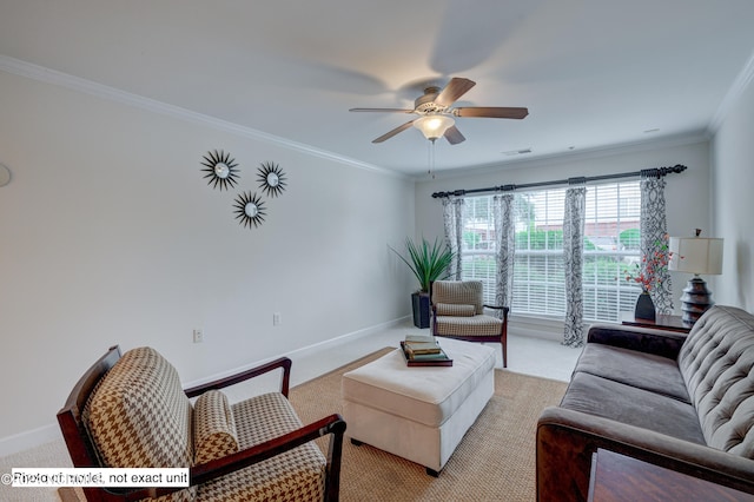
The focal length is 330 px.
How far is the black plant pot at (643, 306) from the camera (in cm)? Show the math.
Opposite edges: (645, 291), (645, 321)
Physical size ≈ 26.3 cm
Size in the image = 321 − 291 = 30 px
Distance from the camera = focal length × physical size ÷ size in the image = 330 × 26.3 ÷ 30 = 289.3 cm
